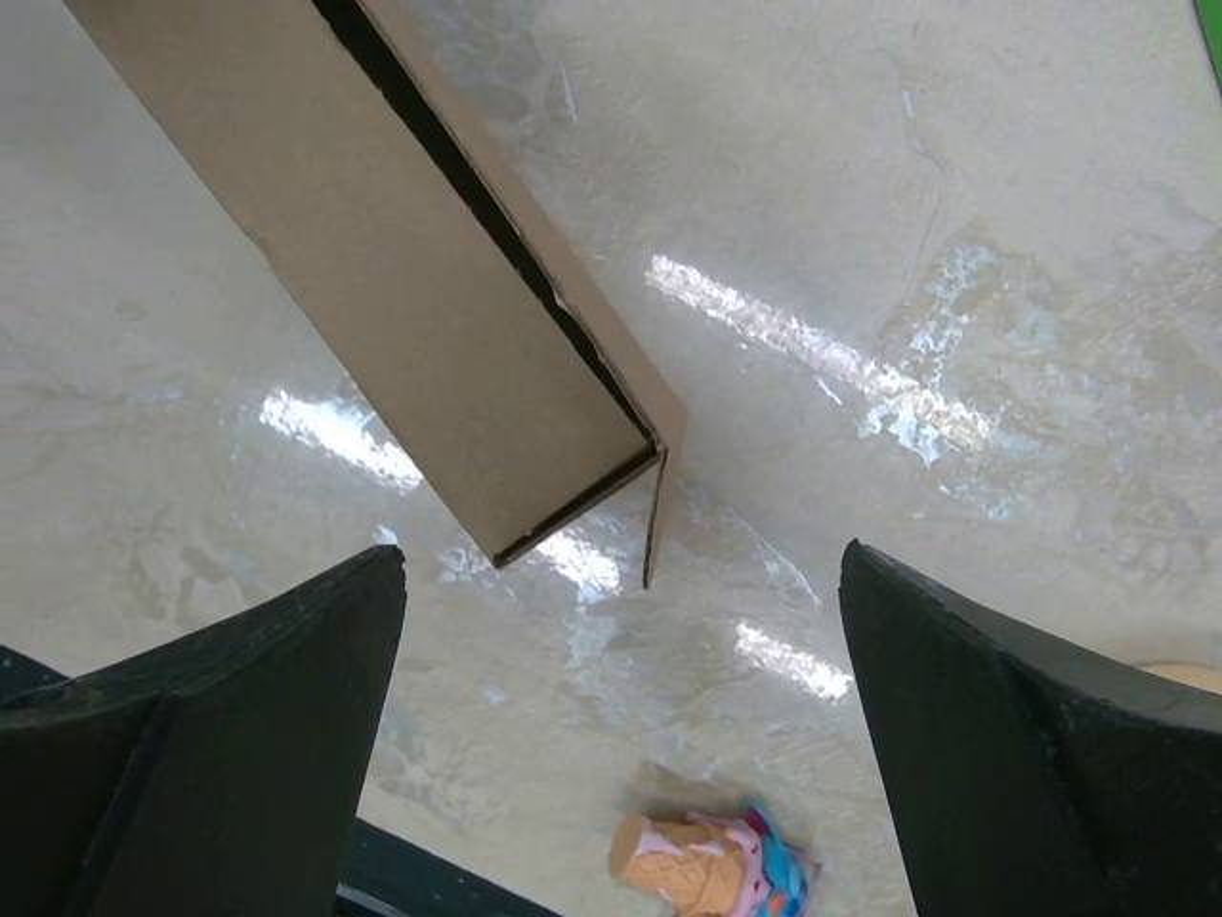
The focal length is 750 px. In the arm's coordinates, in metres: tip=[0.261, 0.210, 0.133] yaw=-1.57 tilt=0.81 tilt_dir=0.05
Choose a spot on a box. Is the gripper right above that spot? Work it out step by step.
Box: at (312, 109)
Going straight down, the gripper lands at: (641, 497)
Offset right in the image ≈ -0.071 m
Offset up in the image ≈ 0.098 m
Image right, in the arm's axes = (cos(yaw), sin(yaw)) = (cos(-1.57), sin(-1.57)) = (0.001, -1.000)
Image up, in the arm's axes = (-sin(yaw), cos(yaw)) = (1.000, 0.001)
Move = offset right × image right + offset up × image up = -0.071 × (0.001, -1.000) + 0.098 × (1.000, 0.001) = (0.098, 0.071) m
Goal = tip + move = (0.261, 0.210) + (0.098, 0.071) = (0.359, 0.281) m
Length of the move = √(0.098² + 0.071²) = 0.121 m
Lined up (within 0.02 m)? 0.121 ≥ 0.02, so no
